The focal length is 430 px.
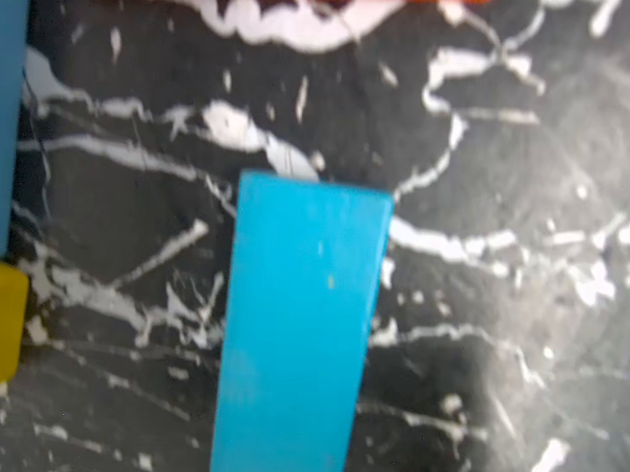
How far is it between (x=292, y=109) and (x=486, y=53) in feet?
0.12

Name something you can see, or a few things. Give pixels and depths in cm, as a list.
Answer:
- flat cyan rectangular bar [295,378]: 8.5 cm

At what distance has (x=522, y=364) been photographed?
95 millimetres

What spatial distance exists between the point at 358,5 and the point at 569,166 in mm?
49

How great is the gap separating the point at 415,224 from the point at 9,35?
0.09 m

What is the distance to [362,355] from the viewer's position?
0.272ft

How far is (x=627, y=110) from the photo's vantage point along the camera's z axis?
0.09m

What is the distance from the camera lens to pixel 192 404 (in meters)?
0.10

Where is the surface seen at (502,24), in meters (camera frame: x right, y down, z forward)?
(0.033, -0.036, 0.086)

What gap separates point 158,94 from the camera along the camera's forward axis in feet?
0.30

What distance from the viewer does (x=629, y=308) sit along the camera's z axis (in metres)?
0.09

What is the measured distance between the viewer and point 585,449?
0.10 m

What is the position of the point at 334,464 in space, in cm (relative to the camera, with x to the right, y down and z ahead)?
(0.4, 4.5, 8.7)

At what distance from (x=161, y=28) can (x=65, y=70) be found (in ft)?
0.08

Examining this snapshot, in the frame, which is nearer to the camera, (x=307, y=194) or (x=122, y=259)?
(x=307, y=194)

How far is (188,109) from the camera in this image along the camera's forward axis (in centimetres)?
9.3
